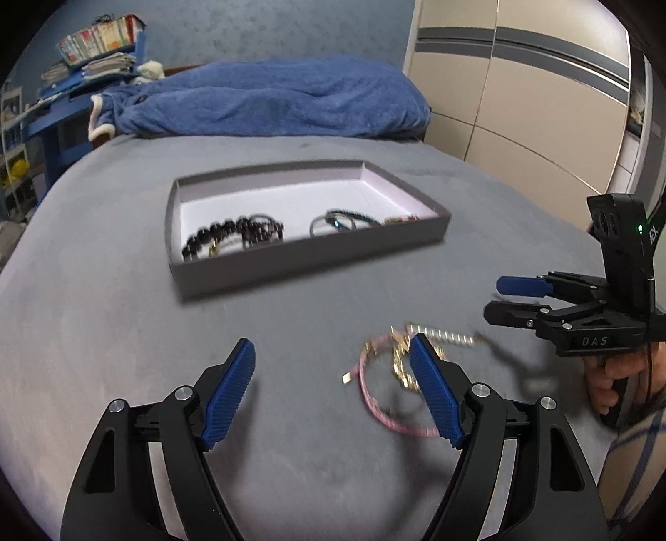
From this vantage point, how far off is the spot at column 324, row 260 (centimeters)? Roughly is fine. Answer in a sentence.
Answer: The camera is separated from the spot at column 324, row 260 by 21 cm.
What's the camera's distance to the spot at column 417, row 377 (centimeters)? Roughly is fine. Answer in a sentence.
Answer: The photo places the spot at column 417, row 377 at a depth of 10 cm.
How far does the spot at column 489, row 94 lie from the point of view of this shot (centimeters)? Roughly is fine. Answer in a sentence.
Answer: The spot at column 489, row 94 appears at a camera distance of 102 cm.
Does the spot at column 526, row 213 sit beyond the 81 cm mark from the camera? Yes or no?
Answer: No
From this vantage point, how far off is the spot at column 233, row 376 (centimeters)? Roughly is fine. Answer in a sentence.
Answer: The photo places the spot at column 233, row 376 at a depth of 9 cm.
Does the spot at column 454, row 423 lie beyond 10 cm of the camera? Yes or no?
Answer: No
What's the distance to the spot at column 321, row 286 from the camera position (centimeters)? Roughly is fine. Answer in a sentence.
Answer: Relative to the camera, the spot at column 321, row 286 sits at a depth of 20 cm.
